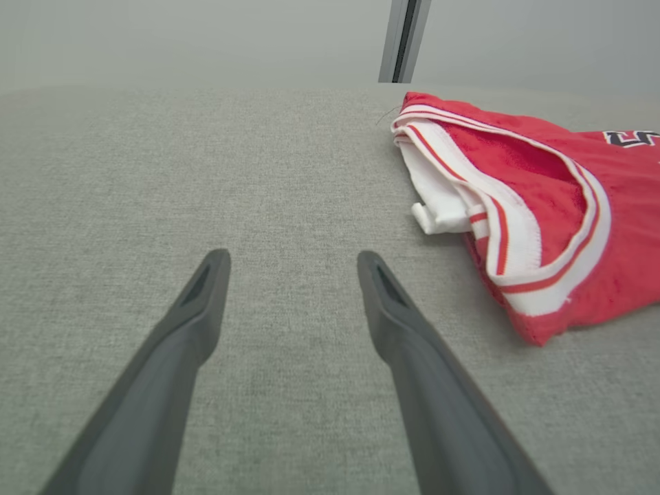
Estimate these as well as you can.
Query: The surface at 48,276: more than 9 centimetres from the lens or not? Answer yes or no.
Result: Yes.
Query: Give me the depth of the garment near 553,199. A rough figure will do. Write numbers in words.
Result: Eighteen centimetres.
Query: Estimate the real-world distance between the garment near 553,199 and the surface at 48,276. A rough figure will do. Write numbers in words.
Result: Twenty-six centimetres.
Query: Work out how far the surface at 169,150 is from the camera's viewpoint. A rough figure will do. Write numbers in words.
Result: Twenty-four centimetres.
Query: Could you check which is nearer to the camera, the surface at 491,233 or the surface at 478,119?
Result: The surface at 491,233.
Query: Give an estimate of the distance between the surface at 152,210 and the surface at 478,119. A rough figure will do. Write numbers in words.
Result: Twenty-two centimetres.
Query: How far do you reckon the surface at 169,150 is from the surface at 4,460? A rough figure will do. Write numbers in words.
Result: Twenty centimetres.
